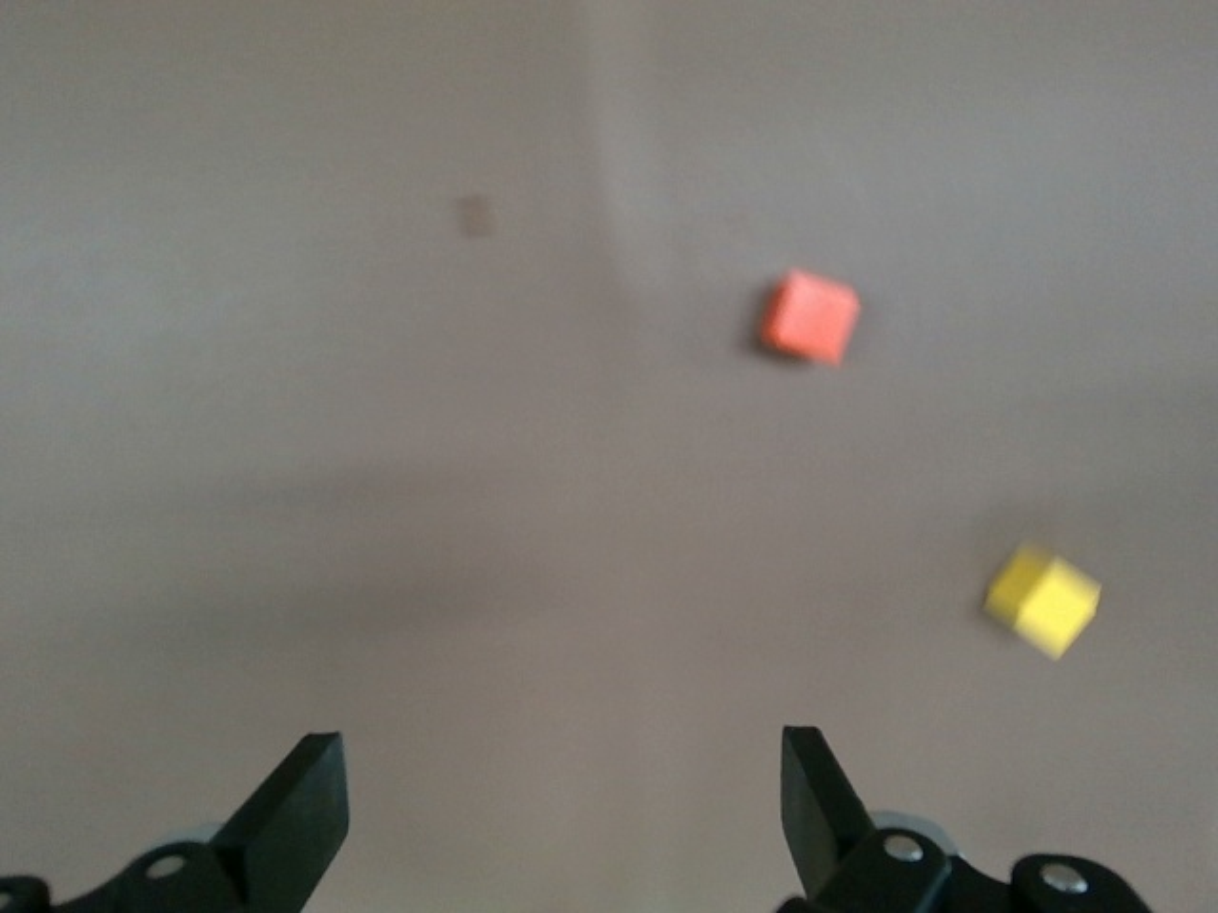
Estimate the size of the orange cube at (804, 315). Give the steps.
Physical span ≈ 5.9 cm
Endpoints: (771, 304), (850, 330)
Span in pixels = sqrt((850 - 771)^2 + (330 - 304)^2) = 83 px
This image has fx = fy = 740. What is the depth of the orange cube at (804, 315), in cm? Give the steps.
Distance = focal length * physical span / span in pixels = 740 * 5.9 / 83 = 52.6 cm
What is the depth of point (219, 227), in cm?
54.0
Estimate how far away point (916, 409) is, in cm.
58.2
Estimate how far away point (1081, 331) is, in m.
0.575
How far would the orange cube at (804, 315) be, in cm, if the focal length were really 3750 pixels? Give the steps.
Distance = focal length * physical span / span in pixels = 3750 * 5.9 / 83 = 266.6 cm
